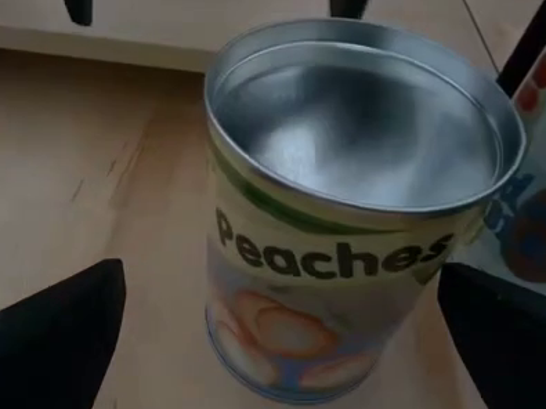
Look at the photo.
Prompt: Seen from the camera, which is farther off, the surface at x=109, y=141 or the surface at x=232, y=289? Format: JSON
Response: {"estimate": "surface at x=109, y=141"}

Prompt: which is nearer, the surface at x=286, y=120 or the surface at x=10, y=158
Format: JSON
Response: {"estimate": "surface at x=286, y=120"}

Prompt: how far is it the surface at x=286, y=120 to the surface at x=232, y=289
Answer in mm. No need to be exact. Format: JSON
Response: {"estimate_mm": 45}

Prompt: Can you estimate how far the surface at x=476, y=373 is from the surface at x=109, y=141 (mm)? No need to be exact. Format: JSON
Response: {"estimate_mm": 192}

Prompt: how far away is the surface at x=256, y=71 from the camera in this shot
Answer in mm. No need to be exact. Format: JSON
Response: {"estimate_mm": 107}

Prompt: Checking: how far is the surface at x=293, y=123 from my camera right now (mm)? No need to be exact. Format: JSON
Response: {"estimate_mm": 101}

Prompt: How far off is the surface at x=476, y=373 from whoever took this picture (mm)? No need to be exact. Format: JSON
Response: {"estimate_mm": 97}

